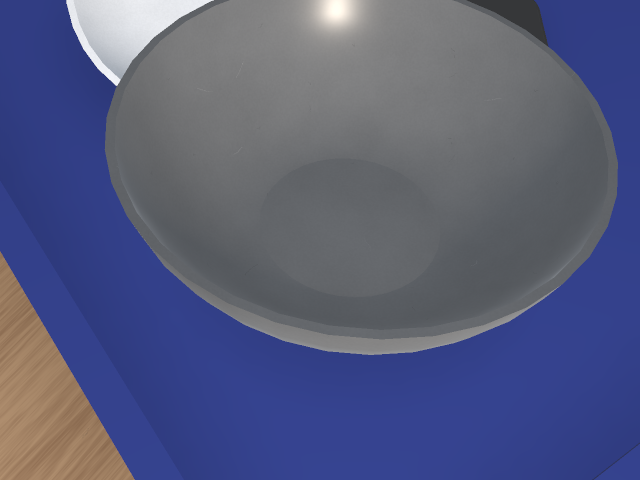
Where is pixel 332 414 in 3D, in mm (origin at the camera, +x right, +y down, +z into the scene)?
(4, 62, 312)

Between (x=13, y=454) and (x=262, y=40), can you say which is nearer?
(x=13, y=454)

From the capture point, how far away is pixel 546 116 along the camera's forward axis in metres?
0.314

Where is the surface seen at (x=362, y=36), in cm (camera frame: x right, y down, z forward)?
(1.7, -8.0, 34.3)

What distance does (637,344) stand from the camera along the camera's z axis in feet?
1.075

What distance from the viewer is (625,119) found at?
0.377m

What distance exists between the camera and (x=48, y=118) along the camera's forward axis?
0.370 metres

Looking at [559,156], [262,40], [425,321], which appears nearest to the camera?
[425,321]

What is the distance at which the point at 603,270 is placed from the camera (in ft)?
1.122

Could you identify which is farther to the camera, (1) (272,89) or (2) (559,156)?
(1) (272,89)

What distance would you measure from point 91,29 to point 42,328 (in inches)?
4.96

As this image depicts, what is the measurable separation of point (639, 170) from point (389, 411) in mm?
150

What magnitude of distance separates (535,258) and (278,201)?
0.316 feet

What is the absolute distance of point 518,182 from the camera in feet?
1.041

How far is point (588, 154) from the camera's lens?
29.2 centimetres

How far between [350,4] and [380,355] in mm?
135

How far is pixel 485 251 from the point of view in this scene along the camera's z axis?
1.013 feet

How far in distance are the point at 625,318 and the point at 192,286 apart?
0.177 metres

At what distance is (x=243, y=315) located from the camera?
240 mm

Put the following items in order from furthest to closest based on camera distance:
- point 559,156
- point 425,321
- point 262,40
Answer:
1. point 262,40
2. point 559,156
3. point 425,321

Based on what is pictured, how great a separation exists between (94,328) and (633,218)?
8.53 inches

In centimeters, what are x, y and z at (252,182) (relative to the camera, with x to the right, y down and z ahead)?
(-2.5, -2.2, 32.9)

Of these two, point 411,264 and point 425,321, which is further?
point 411,264
